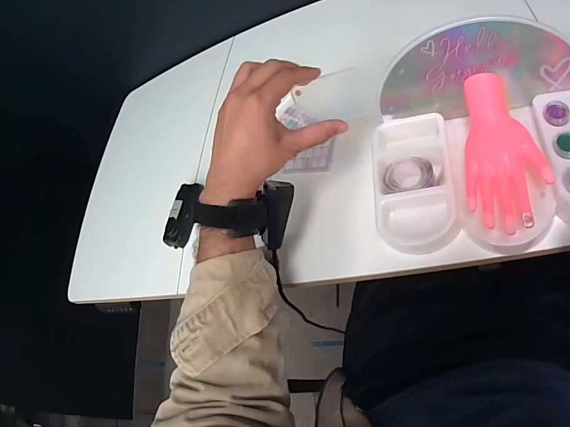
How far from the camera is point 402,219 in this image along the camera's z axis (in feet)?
1.357

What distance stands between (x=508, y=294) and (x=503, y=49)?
0.943ft

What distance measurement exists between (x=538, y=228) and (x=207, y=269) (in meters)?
0.336

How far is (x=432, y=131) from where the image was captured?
410 millimetres

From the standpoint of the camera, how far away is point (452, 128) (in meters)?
0.415

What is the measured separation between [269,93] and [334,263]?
0.216m

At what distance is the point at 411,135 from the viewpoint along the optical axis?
0.432 m

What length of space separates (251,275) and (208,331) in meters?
0.070

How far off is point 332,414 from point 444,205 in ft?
0.899

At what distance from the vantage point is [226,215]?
0.365 m

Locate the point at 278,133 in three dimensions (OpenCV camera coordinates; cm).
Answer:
(-0.7, -7.8, 36.9)

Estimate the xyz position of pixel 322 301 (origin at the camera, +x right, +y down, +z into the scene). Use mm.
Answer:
(122, 298, 1267)

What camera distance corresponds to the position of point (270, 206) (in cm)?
40.4

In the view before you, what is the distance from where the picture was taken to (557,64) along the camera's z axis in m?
0.308

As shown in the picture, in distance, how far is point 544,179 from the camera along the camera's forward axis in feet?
0.997

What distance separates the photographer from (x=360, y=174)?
0.491m

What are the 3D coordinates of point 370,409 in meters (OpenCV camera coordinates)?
(0.091, 0.224, 0.389)
